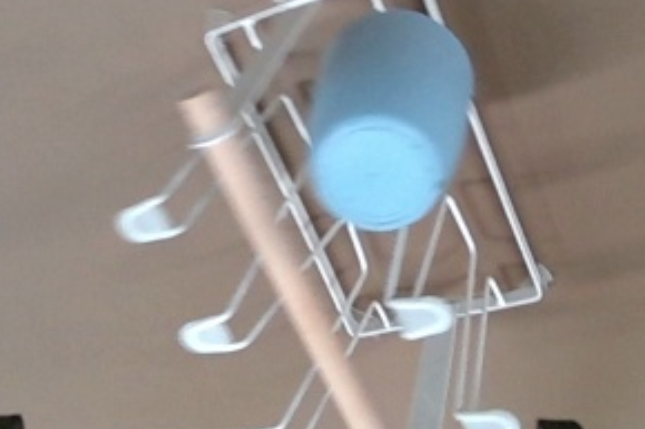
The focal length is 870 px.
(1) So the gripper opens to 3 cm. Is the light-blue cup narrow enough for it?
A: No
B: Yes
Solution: A: No
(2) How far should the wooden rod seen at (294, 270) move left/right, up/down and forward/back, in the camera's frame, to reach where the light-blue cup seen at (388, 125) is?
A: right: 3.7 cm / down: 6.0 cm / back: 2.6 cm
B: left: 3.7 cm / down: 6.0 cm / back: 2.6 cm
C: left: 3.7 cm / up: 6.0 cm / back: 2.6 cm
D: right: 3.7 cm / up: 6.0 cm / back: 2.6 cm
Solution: D: right: 3.7 cm / up: 6.0 cm / back: 2.6 cm
